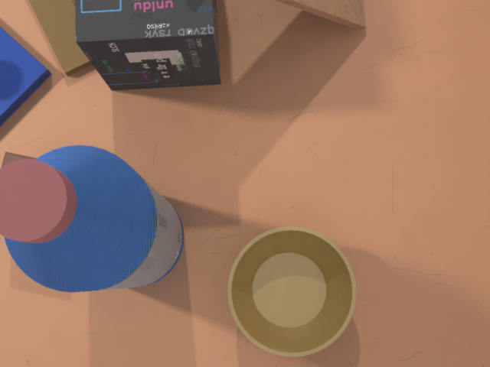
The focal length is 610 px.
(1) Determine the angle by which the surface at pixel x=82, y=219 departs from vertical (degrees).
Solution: 27
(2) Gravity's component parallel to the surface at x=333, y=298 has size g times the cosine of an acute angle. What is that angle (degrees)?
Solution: 35
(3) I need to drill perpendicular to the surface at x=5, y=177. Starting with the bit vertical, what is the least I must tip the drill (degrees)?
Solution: 0
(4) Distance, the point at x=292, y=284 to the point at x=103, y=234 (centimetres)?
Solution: 19.4
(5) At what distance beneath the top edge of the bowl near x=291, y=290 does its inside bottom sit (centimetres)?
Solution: 2.6
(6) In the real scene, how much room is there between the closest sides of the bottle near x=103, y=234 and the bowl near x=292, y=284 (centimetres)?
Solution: 3.8
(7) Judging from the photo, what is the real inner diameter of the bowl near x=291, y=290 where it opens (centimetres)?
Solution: 7.8
